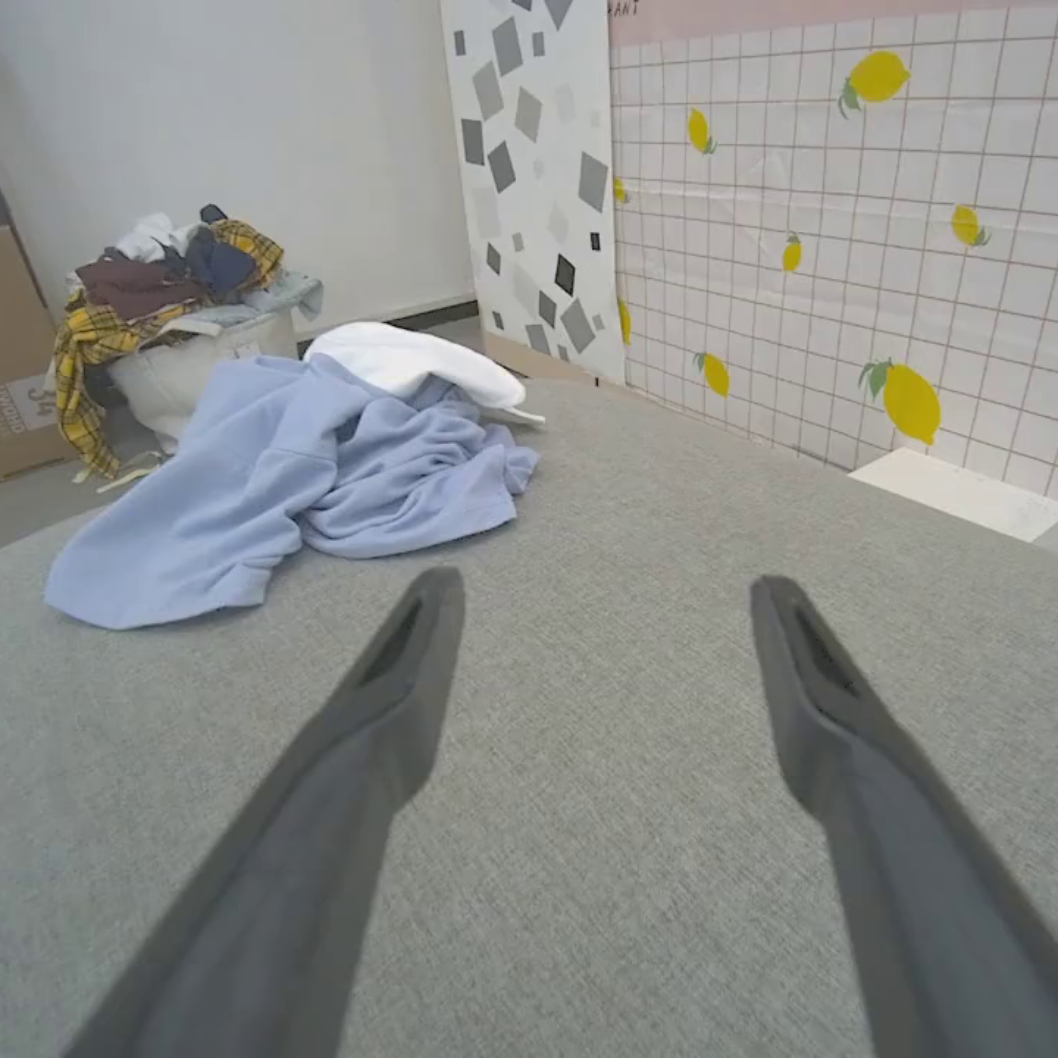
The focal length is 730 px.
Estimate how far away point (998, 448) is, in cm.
84.6
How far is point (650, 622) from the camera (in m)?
0.315
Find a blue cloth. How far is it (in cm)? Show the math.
Location: (328, 465)
Opposite edges: (75, 537), (474, 408)
Size in the image = √((474 − 75)² + (537 − 408)²) = 419 px
True size ≈ 22.8 cm
Depth = focal length × true size ÷ size in the image = 730 × 22.8 ÷ 419 = 39.7 cm
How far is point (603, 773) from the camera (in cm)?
24.8
